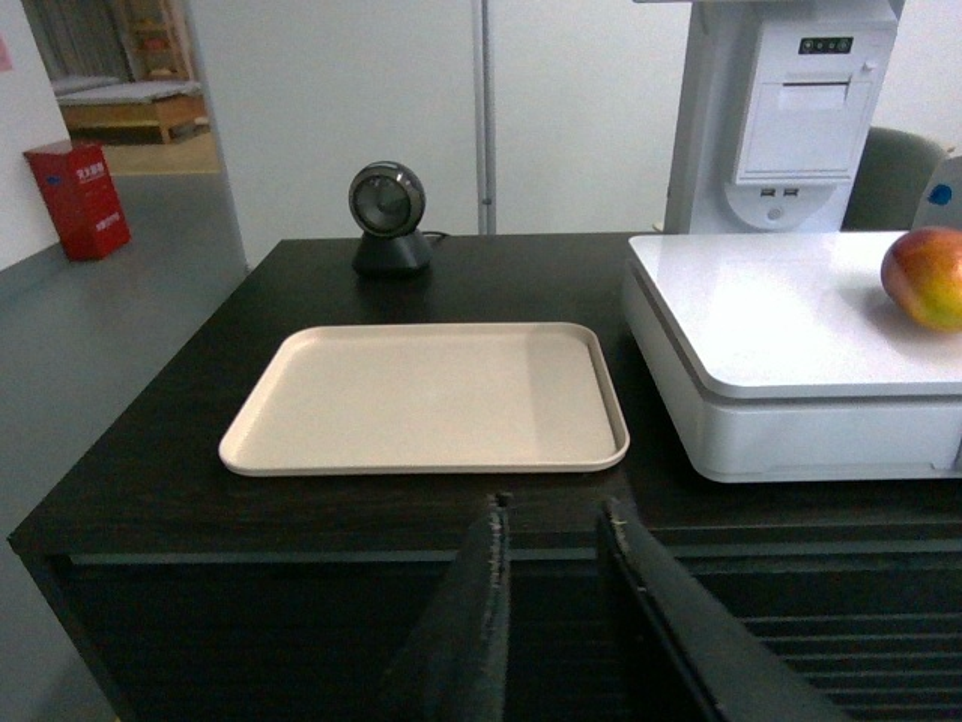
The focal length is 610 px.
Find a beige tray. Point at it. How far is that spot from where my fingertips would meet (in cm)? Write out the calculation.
Where the fingertips would meet: at (549, 511), depth ~ 10.0 cm
Beige tray: at (448, 397), depth ~ 51.2 cm
Forward = object depth - fingertip depth = 51.2 - 10.0 = 41.2 cm
Right of the fingertips ~ -4.9 cm
Down from the fingertips ~ -0.3 cm
Straight-line distance = sqrt(forward**2 + right**2 + down**2) = sqrt(41.2**2 + (-4.9)**2 + (-0.3)**2) = 41.5 cm
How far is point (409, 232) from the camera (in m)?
0.75
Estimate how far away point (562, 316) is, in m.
0.64
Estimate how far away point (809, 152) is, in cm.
59.6
